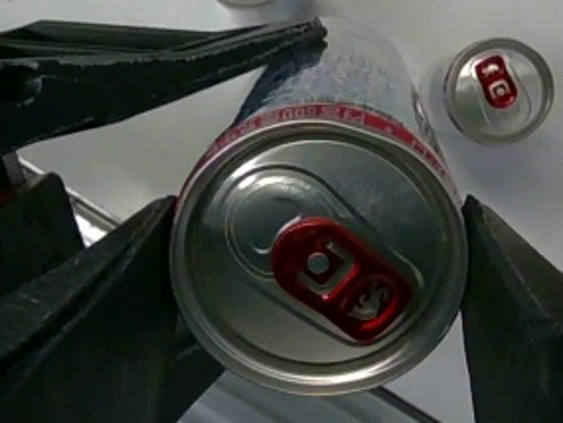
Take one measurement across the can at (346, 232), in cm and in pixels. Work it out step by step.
Actual span: about 4.9 cm
Edge pixels: (217, 140), (456, 311)
Apparent span = sqrt((456 - 217)^2 + (311 - 140)^2) = 294 px
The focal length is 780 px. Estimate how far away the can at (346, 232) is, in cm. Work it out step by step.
Distance = focal length * actual span / apparent span = 780 * 4.9 / 294 = 13.0 cm
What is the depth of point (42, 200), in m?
0.21
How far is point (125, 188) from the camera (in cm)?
50.0
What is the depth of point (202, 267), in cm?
13.1
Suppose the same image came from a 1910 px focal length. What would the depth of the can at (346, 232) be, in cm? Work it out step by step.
Distance = focal length * actual span / apparent span = 1910 * 4.9 / 294 = 31.8 cm
